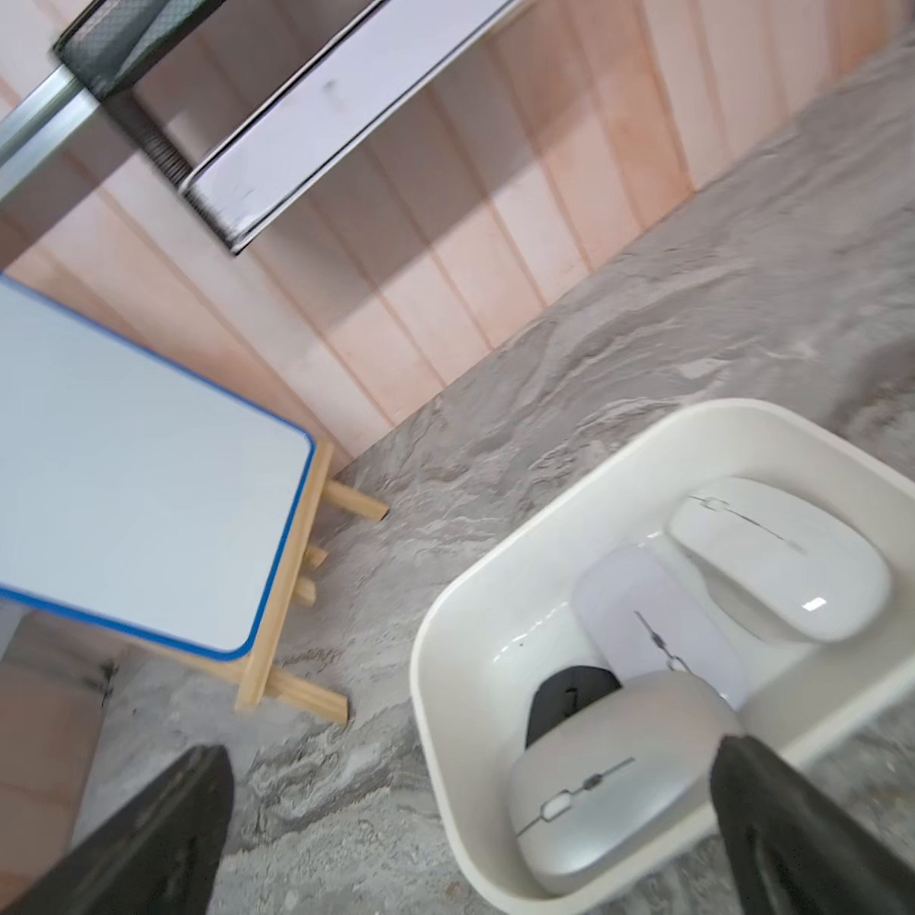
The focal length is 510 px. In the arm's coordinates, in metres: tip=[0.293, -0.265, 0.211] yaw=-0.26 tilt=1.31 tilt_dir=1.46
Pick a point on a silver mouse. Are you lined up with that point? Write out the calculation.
Silver mouse: at (610, 776)
Where the gripper would land if lowered vertically: (713, 909)
Offset right in the picture: about -0.018 m
Offset up in the picture: about 0.036 m
Picture right, in the arm's axes = (cos(yaw), sin(yaw)) = (cos(-0.26), sin(-0.26)) = (0.966, -0.257)
Picture up, in the arm's axes = (-sin(yaw), cos(yaw)) = (0.257, 0.966)
Move = offset right * picture right + offset up * picture up = -0.018 * (0.966, -0.257) + 0.036 * (0.257, 0.966) = (-0.008, 0.039) m
Target = tip + move = (0.293, -0.265) + (-0.008, 0.039) = (0.285, -0.226) m
Length of the move = sqrt((-0.008)^2 + 0.039^2) = 0.040 m
Lined up (within 0.02 m)? 0.040 >= 0.02, so no
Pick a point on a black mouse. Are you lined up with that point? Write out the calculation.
Black mouse: at (574, 688)
Where the gripper would land if lowered vertically: (713, 909)
Offset right in the picture: about -0.040 m
Offset up in the picture: about 0.090 m
Picture right, in the arm's axes = (cos(yaw), sin(yaw)) = (cos(-0.26), sin(-0.26)) = (0.966, -0.257)
Picture up, in the arm's axes = (-sin(yaw), cos(yaw)) = (0.257, 0.966)
Move = offset right * picture right + offset up * picture up = -0.040 * (0.966, -0.257) + 0.090 * (0.257, 0.966) = (-0.016, 0.097) m
Target = tip + move = (0.293, -0.265) + (-0.016, 0.097) = (0.277, -0.168) m
Length of the move = sqrt((-0.016)^2 + 0.097^2) = 0.098 m
Lined up (within 0.02 m)? 0.098 >= 0.02, so no
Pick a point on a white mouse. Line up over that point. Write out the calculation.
White mouse: at (798, 576)
Where the gripper would land if lowered vertically: (713, 909)
Offset right in the picture: about 0.082 m
Offset up in the picture: about 0.106 m
Picture right, in the arm's axes = (cos(yaw), sin(yaw)) = (cos(-0.26), sin(-0.26)) = (0.966, -0.257)
Picture up, in the arm's axes = (-sin(yaw), cos(yaw)) = (0.257, 0.966)
Move = offset right * picture right + offset up * picture up = 0.082 * (0.966, -0.257) + 0.106 * (0.257, 0.966) = (0.106, 0.081) m
Target = tip + move = (0.293, -0.265) + (0.106, 0.081) = (0.399, -0.184) m
Length of the move = sqrt(0.106^2 + 0.081^2) = 0.133 m
Lined up already (within 0.02 m)? 0.133 >= 0.02, so no
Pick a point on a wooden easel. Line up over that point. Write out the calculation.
Wooden easel: at (259, 678)
Where the gripper would land if lowered vertically: (713, 909)
Offset right in the picture: about -0.230 m
Offset up in the picture: about 0.117 m
Picture right, in the arm's axes = (cos(yaw), sin(yaw)) = (cos(-0.26), sin(-0.26)) = (0.966, -0.257)
Picture up, in the arm's axes = (-sin(yaw), cos(yaw)) = (0.257, 0.966)
Move = offset right * picture right + offset up * picture up = -0.230 * (0.966, -0.257) + 0.117 * (0.257, 0.966) = (-0.192, 0.172) m
Target = tip + move = (0.293, -0.265) + (-0.192, 0.172) = (0.101, -0.093) m
Length of the move = sqrt((-0.192)^2 + 0.172^2) = 0.258 m
Lined up already (within 0.02 m)? 0.258 >= 0.02, so no
